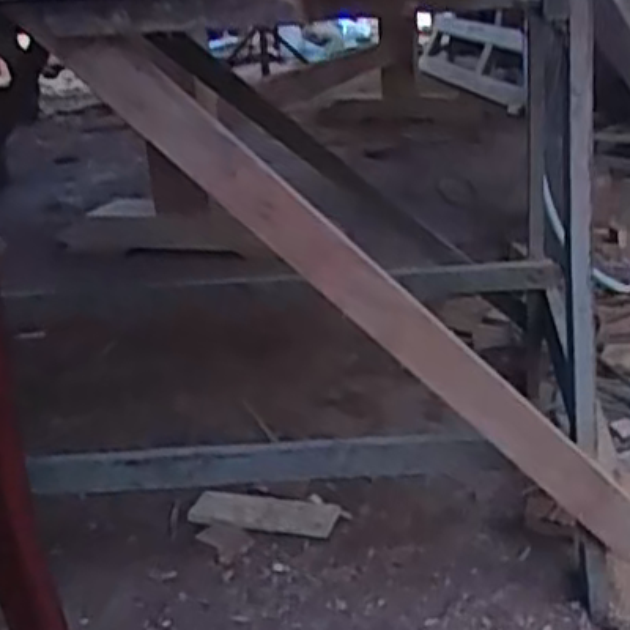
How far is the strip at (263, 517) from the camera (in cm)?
115.1
